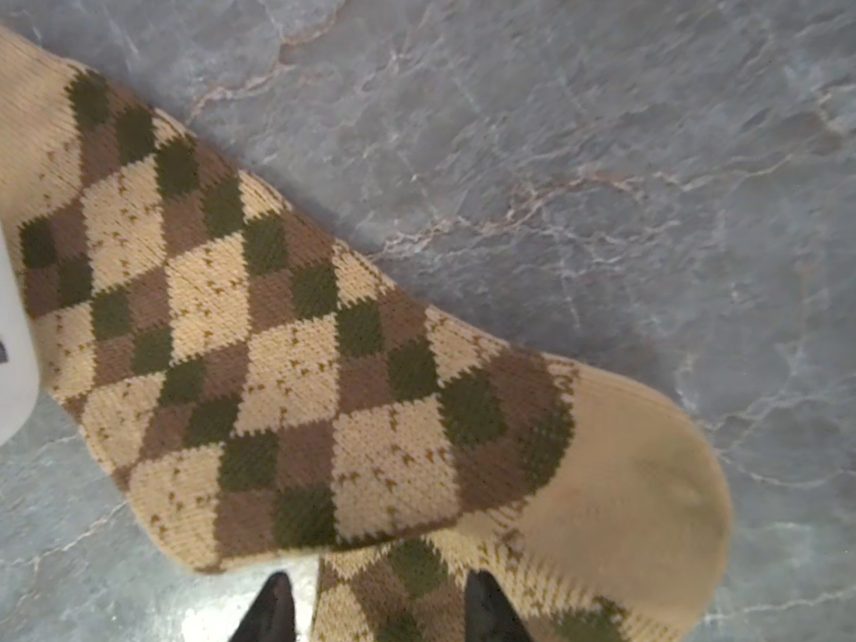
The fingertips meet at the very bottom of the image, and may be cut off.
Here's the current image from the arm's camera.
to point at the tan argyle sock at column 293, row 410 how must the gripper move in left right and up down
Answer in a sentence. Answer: Shift it 0.021 m left and 0.014 m up.
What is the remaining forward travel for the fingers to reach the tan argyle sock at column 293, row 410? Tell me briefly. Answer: 0.039 m ahead.
